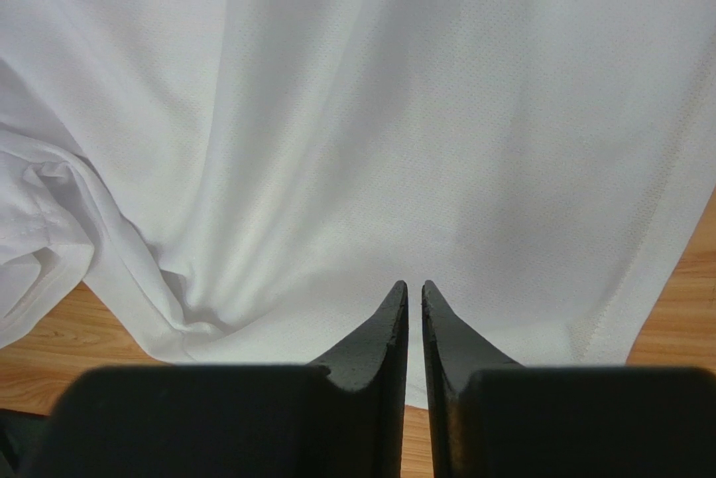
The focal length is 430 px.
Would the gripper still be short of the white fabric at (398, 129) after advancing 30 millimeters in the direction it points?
Yes

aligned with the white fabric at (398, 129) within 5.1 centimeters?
Yes

